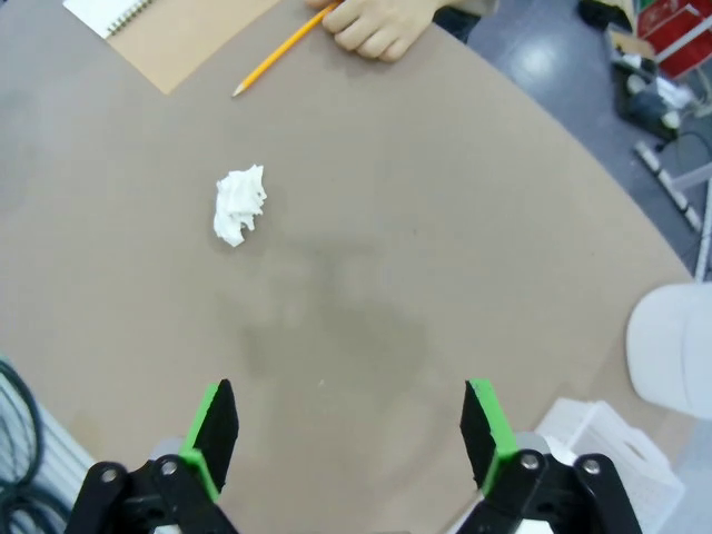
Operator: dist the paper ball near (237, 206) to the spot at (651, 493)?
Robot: 54.8 centimeters
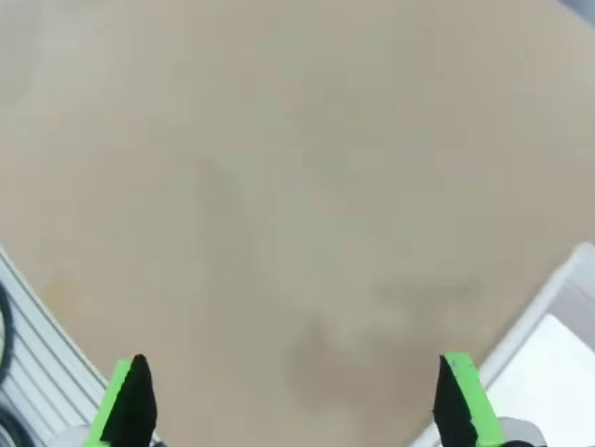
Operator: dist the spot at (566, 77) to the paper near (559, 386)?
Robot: 29.1 centimeters
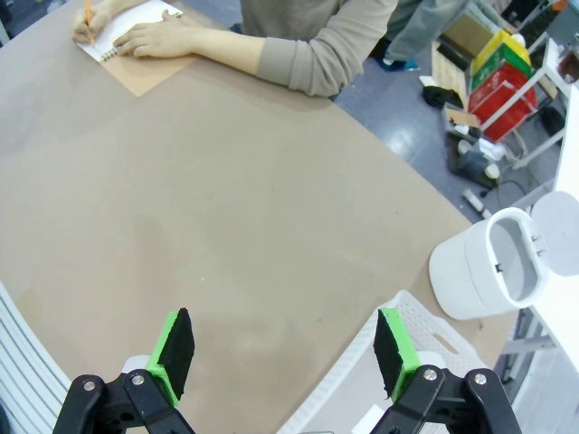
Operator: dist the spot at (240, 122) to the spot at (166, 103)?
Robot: 12.7 centimeters
